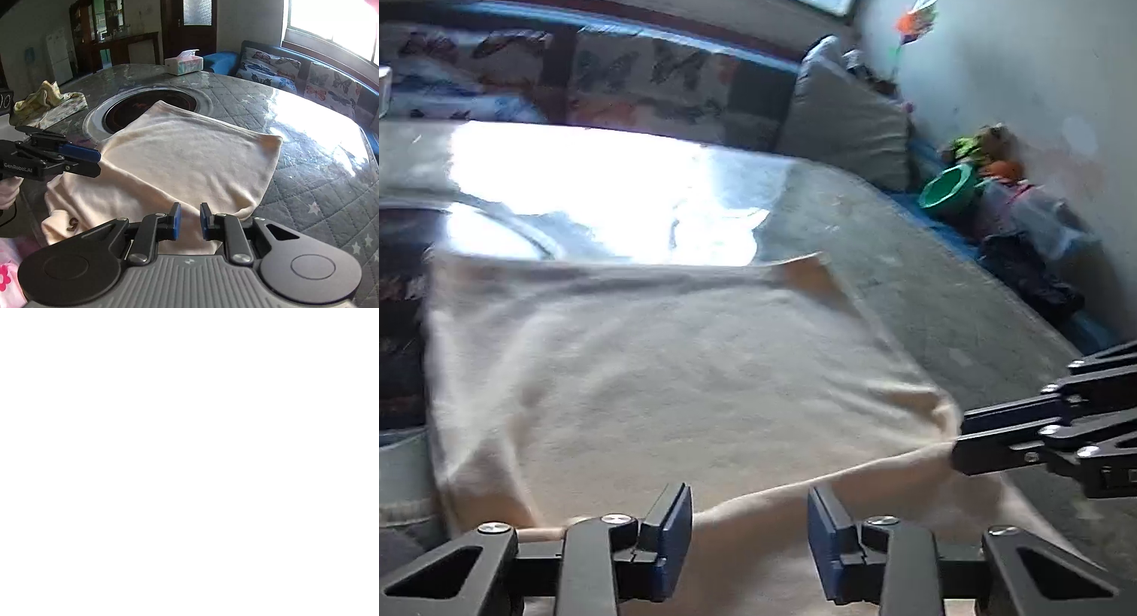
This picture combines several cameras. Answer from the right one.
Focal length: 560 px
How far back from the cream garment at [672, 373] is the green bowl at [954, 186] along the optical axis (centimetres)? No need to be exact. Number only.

188

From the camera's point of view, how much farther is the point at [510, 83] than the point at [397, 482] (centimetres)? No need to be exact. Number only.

142

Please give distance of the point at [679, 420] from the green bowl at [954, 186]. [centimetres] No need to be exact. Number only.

216

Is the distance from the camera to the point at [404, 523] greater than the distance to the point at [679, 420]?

no

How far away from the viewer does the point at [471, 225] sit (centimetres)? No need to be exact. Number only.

36

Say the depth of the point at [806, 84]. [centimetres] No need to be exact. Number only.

219

